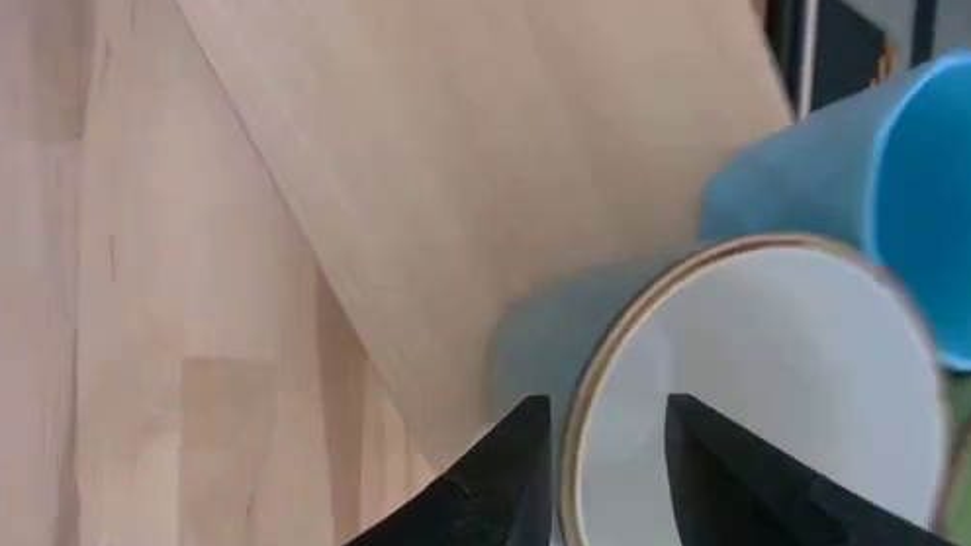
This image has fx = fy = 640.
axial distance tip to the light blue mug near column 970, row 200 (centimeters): 12.3
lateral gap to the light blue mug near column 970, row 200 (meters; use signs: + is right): 0.134
